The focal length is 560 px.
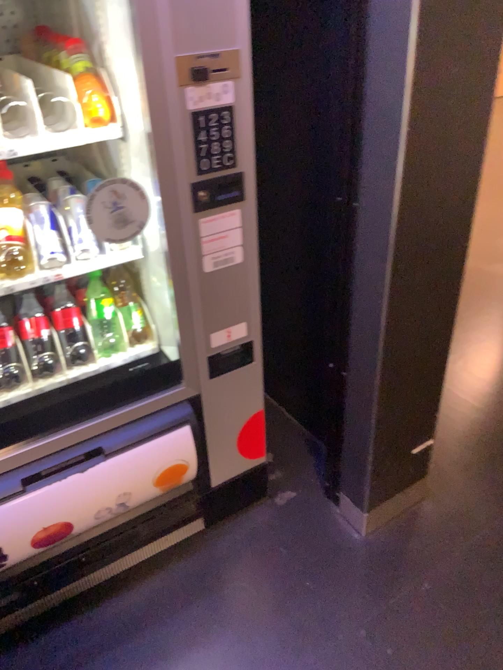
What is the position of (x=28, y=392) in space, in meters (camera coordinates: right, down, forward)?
(-0.53, 0.15, 1.34)

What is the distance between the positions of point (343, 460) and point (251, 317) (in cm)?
55

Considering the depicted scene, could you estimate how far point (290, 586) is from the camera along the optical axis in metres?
1.47

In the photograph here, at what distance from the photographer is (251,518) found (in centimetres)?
165

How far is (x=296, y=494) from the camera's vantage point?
67.9 inches

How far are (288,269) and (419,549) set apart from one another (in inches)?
35.1

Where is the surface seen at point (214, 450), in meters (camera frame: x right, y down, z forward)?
(-0.09, 0.32, 1.47)

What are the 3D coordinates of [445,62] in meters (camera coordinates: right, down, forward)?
(0.34, -0.47, 0.99)

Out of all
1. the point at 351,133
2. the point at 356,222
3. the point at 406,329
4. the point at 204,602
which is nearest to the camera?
the point at 351,133

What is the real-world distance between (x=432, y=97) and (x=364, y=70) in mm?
134

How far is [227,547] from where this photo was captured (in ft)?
5.16

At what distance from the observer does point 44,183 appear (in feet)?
5.12

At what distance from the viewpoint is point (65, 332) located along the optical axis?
1.37m

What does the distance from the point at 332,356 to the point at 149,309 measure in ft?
1.89

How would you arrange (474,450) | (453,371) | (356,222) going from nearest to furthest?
1. (356,222)
2. (474,450)
3. (453,371)

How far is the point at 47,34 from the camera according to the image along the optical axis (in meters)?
1.42

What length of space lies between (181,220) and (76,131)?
277 mm

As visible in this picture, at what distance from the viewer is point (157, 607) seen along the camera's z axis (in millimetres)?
1437

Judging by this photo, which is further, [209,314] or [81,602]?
[81,602]

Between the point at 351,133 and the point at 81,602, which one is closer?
the point at 351,133

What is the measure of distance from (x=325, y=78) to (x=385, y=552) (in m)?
1.24

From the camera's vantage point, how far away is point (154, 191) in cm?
112

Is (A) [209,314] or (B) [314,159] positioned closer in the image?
(A) [209,314]
